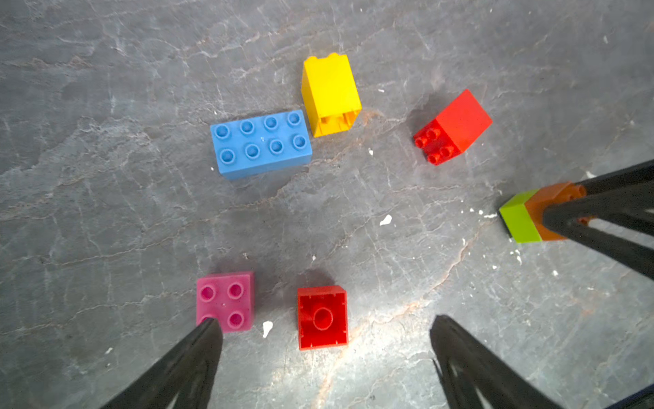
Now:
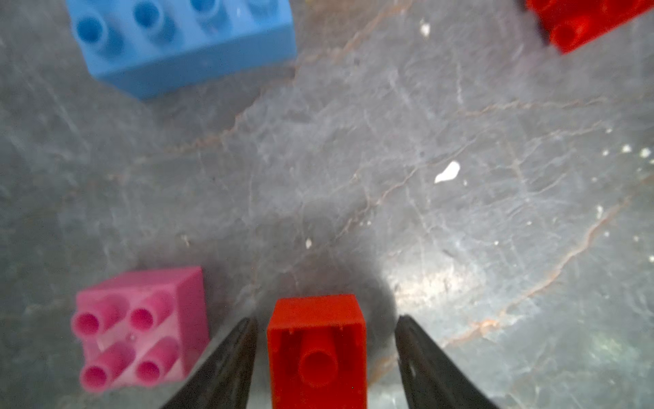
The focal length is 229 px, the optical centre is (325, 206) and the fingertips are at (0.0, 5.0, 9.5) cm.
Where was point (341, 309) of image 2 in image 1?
[334, 289]
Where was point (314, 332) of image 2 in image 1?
[321, 298]
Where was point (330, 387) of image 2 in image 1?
[329, 329]
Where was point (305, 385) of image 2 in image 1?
[316, 329]
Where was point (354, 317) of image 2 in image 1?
[341, 290]
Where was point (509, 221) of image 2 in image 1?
[419, 246]
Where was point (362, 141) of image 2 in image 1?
[342, 203]
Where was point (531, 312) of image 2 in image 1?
[436, 298]
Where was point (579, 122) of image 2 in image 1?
[447, 196]
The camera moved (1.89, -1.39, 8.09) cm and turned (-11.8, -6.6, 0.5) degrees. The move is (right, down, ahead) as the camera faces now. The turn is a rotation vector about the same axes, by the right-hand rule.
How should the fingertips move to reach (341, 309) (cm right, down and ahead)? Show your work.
Match in image 1: (334, 289)
Lens distortion: small
Without the rotation = (334, 289) rotated by (11.8, 6.6, -0.5) degrees = (360, 239)
Shift in y = 239 − 309 = -70 px
Pixels from centre = 239 − 206 = 33 px
Depth = (focal length × move down − pixels from centre × move ahead) / shift = (229 × (-1.39) − 33 × 8.09) / (-70) = (-318.31 − 266.97) / (-70) = -585.28 / (-70) = 8.4 cm
Right of the camera ≈ 0.6 cm
Down from the camera ≈ 3.5 cm
From the fingertips = (right, down, depth) − fingertips = (0.6, 3.5, 8.4) − (0.0, 5.0, 9.5) = (0.6, -1.5, -1.1) cm
Is that point where the fingertips would close? no
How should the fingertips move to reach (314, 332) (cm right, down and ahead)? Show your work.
Match in image 1: (321, 298)
Lens distortion: small
Without the rotation = (321, 298) rotated by (11.8, 6.6, -0.5) degrees = (348, 247)
Shift in y = 247 − 332 = -85 px
Pixels from centre = 247 − 206 = 41 px
Depth = (focal length × move down − pixels from centre × move ahead) / shift = (229 × (-1.39) − 41 × 8.09) / (-85) = (-318.31 − 331.69) / (-85) = -650 / (-85) = 7.6 cm
Right of the camera ≈ -0.3 cm
Down from the camera ≈ 4.0 cm
From the fingertips = (right, down, depth) − fingertips = (-0.3, 4.0, 7.6) − (0.0, 5.0, 9.5) = (-0.3, -1.0, -1.9) cm
Is that point where the fingertips would close? no
